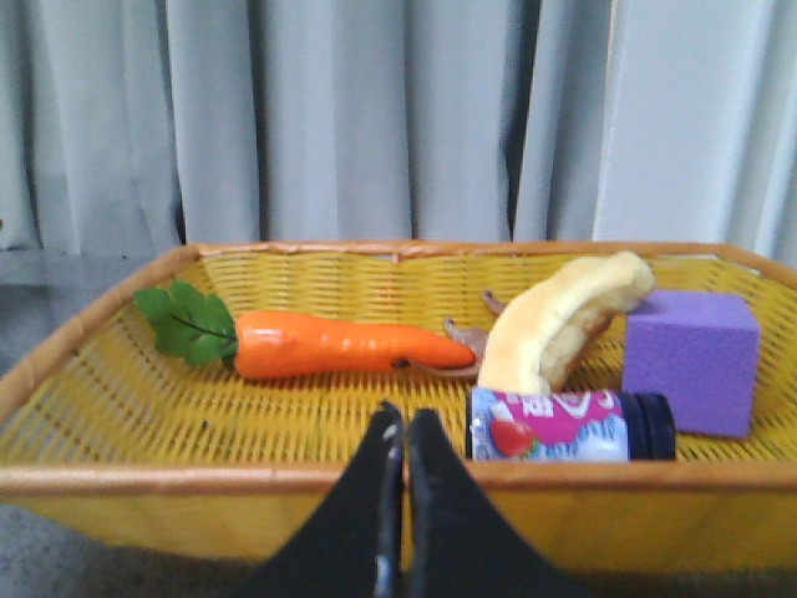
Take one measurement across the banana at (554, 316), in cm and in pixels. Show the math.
Real size: about 4.7 cm
Edges: (527, 290), (585, 345)
Size in pixels = sqrt((585 - 527)^2 + (345 - 290)^2) = 80 px
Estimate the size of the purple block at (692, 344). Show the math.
Real size: about 7.8 cm
Edges: (684, 431), (697, 291)
Size in pixels = sqrt((697 - 684)^2 + (431 - 291)^2) = 141 px
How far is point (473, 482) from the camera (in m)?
0.08
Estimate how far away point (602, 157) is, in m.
0.60
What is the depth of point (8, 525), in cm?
24.8
